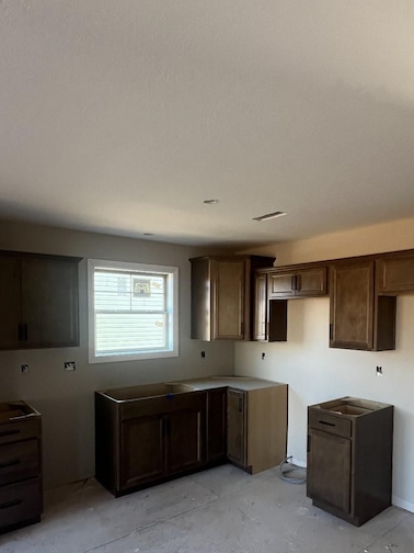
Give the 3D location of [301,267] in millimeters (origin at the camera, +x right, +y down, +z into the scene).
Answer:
(940, -66, 4031)

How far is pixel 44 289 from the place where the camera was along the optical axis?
3698 mm

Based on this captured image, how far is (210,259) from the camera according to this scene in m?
4.57

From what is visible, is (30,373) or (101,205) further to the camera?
(30,373)

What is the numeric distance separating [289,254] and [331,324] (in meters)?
1.17

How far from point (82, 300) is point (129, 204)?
1.41 m

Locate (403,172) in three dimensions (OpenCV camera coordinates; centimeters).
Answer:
(111, -57, 236)

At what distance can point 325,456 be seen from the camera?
3.22 meters

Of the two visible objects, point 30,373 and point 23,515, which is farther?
point 30,373

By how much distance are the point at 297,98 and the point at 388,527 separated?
10.4ft

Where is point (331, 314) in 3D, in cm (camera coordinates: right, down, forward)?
(115, 37, 369)

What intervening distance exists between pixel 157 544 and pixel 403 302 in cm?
281

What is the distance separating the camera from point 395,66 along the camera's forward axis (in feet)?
4.46

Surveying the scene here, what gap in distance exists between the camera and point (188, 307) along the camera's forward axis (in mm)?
4830

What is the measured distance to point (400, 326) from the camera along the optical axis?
347cm

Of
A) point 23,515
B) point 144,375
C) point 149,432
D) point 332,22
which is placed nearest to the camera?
point 332,22

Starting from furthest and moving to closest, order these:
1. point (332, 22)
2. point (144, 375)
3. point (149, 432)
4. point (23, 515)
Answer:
1. point (144, 375)
2. point (149, 432)
3. point (23, 515)
4. point (332, 22)

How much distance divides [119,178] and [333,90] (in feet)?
4.61

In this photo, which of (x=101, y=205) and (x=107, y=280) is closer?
(x=101, y=205)

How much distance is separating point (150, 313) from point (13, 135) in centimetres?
282

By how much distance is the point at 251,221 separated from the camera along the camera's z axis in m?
3.57

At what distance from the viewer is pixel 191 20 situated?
122 cm

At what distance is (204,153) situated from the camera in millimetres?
2148
